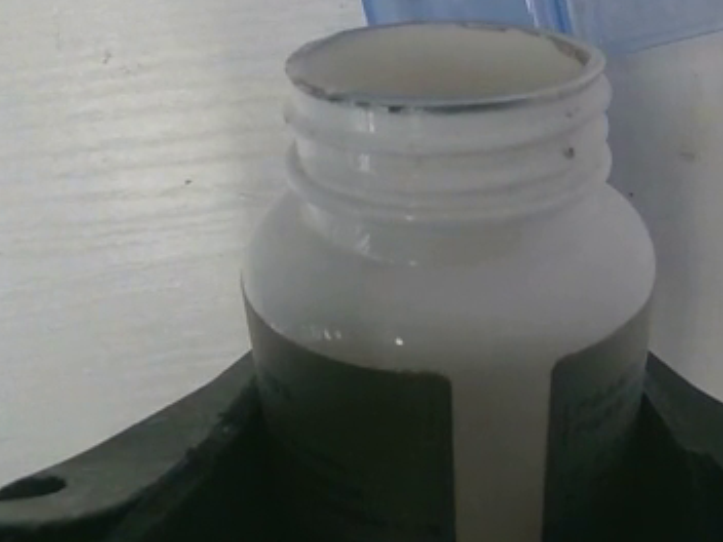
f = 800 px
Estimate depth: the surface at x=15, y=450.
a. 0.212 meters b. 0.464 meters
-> a
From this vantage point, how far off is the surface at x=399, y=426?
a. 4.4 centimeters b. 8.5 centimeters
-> b
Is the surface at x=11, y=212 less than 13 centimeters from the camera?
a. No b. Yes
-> a
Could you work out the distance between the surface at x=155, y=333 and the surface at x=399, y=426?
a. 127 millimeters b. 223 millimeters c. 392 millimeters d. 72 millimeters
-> a
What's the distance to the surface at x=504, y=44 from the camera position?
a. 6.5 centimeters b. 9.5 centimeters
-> b
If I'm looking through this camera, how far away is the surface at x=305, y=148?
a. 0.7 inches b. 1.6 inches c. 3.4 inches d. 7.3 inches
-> c
